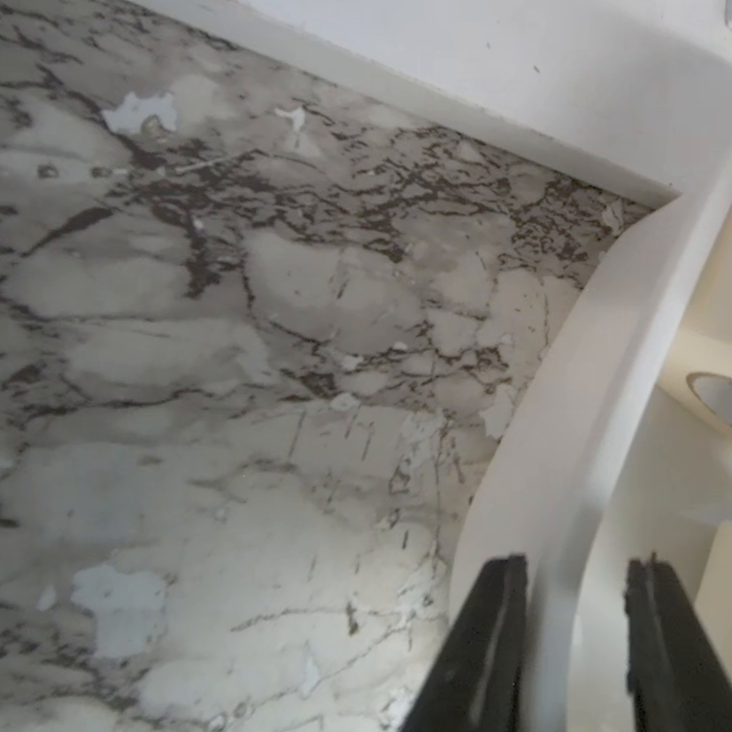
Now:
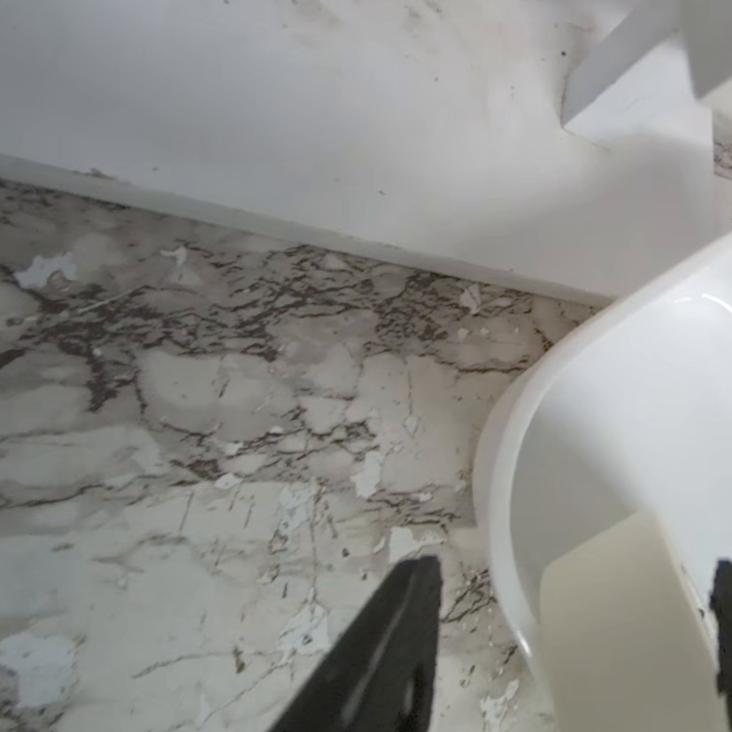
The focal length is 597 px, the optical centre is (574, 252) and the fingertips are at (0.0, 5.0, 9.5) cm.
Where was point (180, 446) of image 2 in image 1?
[291, 353]
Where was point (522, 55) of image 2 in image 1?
out of view
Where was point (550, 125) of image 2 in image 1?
[713, 19]
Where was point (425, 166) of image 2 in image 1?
[581, 45]
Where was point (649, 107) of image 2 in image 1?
out of view
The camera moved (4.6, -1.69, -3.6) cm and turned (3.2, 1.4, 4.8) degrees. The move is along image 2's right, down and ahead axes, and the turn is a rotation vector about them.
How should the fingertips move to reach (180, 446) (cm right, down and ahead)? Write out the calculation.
Match in image 1: (291, 353)
Lens distortion: small
Corrected for the turn = (291, 353) rotated by (-3.2, -1.4, -4.8) degrees = (280, 414)
Parallax in x = 280 - 180 = 100 px
Pixels from centre = 280 - 574 = -294 px
Depth = (focal length × move right - pixels from centre × move ahead) / parallax = (597 × 4.6 - (-294) × (-3.6)) / 100 = (2746.2 - 1058.4) / 100 = 1687.8 / 100 = 16.9 cm
Right of the camera ≈ -11.2 cm
Down from the camera ≈ 5.1 cm
From the fingertips = (right, down, depth) - fingertips = (-11.2, 5.1, 16.9) - (0.0, 5.0, 9.5) = (-11.2, 0.1, 7.4) cm
Between the fingers? no
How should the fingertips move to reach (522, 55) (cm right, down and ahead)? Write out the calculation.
Match in image 1: out of view, so can't triangulate
Estimated depth ≈ 24.0 cm
Right of the camera ≈ -2.1 cm
Down from the camera ≈ -7.4 cm
From the fingertips = (right, down, depth) - fingertips = (-2.1, -7.4, 24.0) - (0.0, 5.0, 9.5) = (-2.1, -12.4, 14.5) cm
Between the fingers? no
